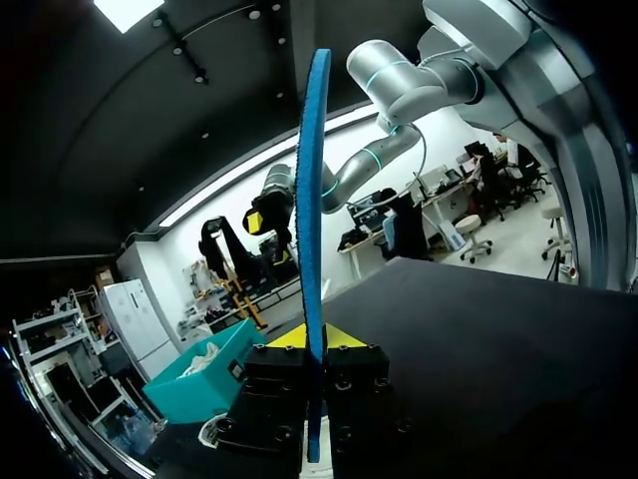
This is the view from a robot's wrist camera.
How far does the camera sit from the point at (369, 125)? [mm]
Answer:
3206 millimetres
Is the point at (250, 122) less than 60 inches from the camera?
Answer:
no
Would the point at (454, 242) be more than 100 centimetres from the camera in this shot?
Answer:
yes
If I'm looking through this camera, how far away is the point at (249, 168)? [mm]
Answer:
2977 millimetres
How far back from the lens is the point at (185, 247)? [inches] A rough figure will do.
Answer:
125 inches
